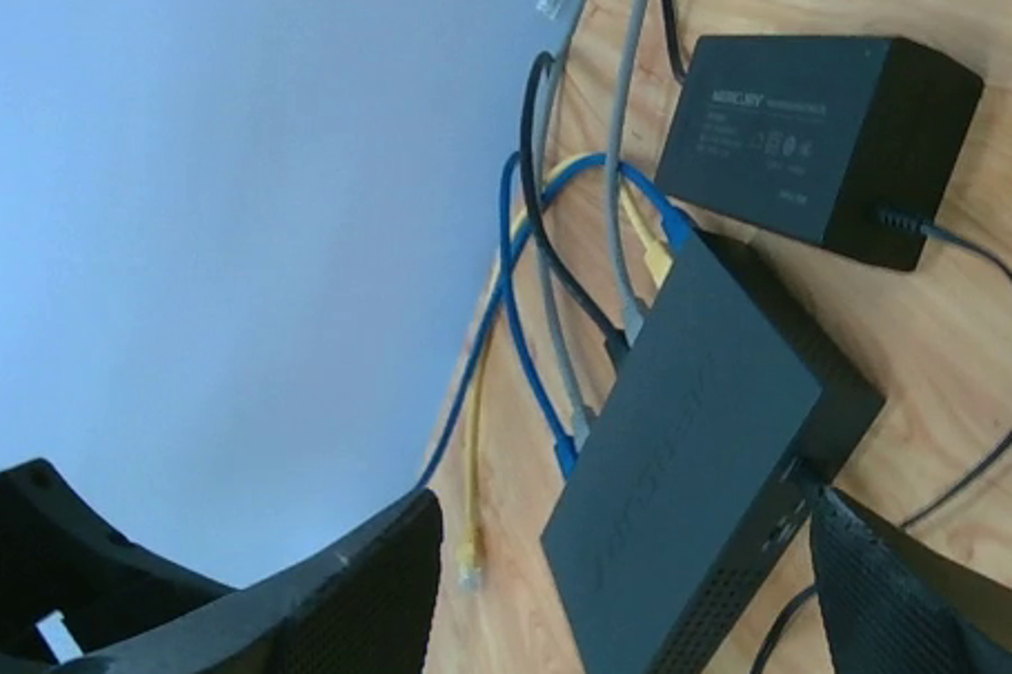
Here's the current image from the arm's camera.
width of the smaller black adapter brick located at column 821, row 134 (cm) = 5.7
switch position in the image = column 699, row 468
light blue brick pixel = not in the image
